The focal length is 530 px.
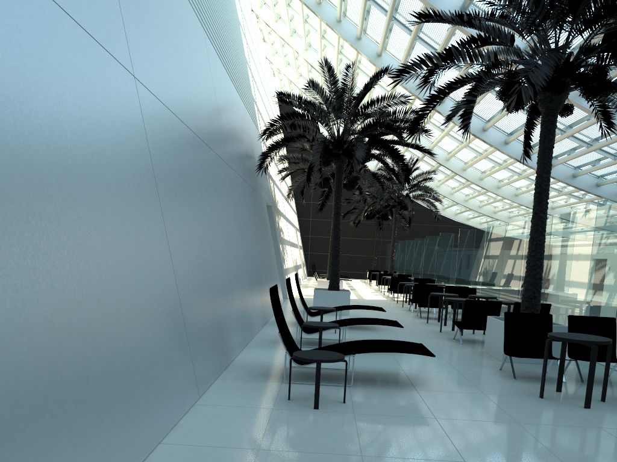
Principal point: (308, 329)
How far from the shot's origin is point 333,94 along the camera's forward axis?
1322cm

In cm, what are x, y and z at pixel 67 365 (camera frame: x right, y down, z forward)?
(-138, 21, 300)

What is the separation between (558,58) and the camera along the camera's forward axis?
8.21 m

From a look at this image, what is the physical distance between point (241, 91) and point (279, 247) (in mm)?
5468

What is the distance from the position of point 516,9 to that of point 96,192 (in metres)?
6.75

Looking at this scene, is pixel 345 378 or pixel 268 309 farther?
pixel 268 309

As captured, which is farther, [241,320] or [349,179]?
[349,179]

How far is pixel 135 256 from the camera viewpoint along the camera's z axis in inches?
172

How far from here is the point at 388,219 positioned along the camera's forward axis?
35.1 meters

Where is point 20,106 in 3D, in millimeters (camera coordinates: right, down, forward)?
(-1624, -1254, 2964)

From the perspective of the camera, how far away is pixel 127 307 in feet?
13.2

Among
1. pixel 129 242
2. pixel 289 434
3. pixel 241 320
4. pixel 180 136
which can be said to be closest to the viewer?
pixel 129 242

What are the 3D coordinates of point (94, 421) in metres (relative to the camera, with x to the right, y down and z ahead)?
(-1.31, 0.57, 3.21)

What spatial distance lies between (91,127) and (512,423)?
4585 mm

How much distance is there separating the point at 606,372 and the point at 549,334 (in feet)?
2.60

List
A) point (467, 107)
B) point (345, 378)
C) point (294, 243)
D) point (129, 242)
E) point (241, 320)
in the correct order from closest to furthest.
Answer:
point (129, 242), point (345, 378), point (467, 107), point (241, 320), point (294, 243)

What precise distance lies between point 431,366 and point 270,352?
2.49m

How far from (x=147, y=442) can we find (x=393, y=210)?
2497 centimetres

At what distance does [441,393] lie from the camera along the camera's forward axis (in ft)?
20.6

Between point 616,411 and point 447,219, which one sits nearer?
point 616,411

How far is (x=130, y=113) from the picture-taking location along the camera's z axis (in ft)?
15.9

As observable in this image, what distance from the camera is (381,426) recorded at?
194 inches

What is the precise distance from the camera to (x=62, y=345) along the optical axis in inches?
118
